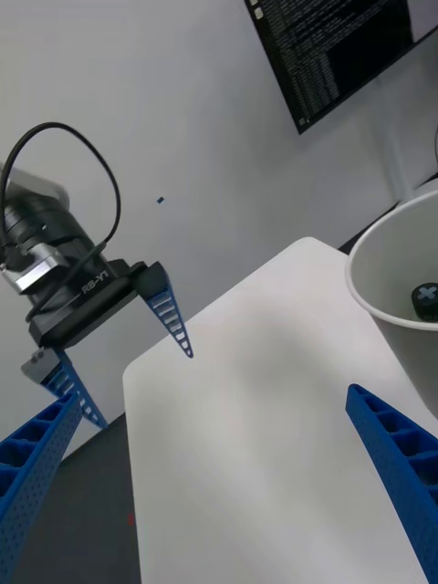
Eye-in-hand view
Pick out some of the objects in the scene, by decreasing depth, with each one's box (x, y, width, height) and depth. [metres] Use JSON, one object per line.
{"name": "black monitor", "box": [245, 0, 193, 133], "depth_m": 1.257}
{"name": "white bucket", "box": [347, 190, 91, 227], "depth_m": 0.438}

